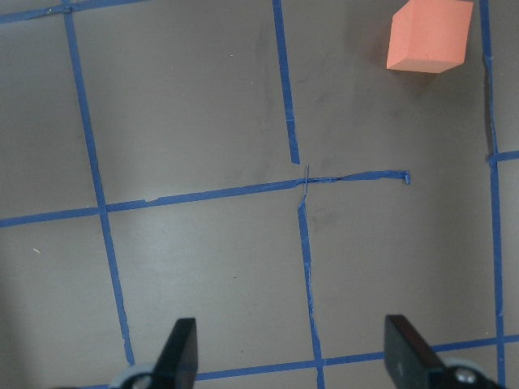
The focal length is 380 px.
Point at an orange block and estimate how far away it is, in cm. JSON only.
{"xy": [430, 28], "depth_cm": 38.1}
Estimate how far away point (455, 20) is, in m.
0.38
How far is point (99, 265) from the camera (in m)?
0.48
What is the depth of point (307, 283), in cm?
48.0
